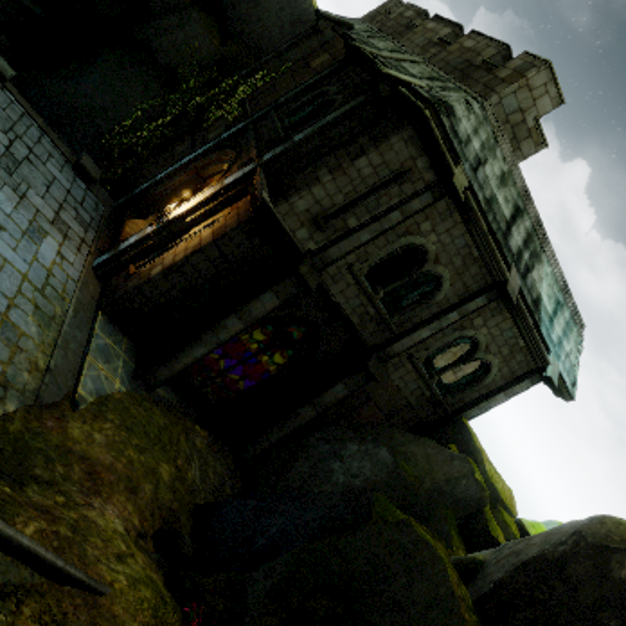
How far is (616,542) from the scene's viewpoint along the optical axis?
9.56m

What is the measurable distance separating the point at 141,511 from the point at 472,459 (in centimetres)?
1006

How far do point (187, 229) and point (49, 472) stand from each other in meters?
7.32

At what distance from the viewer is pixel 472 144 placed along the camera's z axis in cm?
1410

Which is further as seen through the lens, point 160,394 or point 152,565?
point 160,394

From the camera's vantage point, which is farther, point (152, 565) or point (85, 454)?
point (85, 454)

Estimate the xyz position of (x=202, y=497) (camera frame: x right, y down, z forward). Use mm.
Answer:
(-2572, 4169, 14177)

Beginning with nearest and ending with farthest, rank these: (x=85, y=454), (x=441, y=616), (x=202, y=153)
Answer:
(x=441, y=616) → (x=85, y=454) → (x=202, y=153)

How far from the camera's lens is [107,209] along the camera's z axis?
1881cm

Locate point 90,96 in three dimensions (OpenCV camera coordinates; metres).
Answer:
(-8.67, -8.52, 21.53)

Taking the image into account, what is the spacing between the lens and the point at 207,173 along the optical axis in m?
18.3

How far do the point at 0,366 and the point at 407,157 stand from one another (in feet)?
32.2

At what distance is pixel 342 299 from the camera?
15.6 m

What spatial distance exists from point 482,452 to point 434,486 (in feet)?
9.99

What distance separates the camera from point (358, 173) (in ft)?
44.5

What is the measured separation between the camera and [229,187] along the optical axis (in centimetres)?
1527

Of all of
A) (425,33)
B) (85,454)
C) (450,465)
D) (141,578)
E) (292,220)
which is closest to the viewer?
(141,578)

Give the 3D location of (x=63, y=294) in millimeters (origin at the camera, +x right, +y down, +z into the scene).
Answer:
(-6199, -560, 14445)

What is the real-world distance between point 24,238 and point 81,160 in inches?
196

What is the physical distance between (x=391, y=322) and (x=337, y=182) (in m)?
4.47

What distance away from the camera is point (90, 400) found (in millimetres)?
13008

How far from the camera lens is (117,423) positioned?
12988mm

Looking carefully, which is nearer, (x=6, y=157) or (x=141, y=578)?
(x=141, y=578)
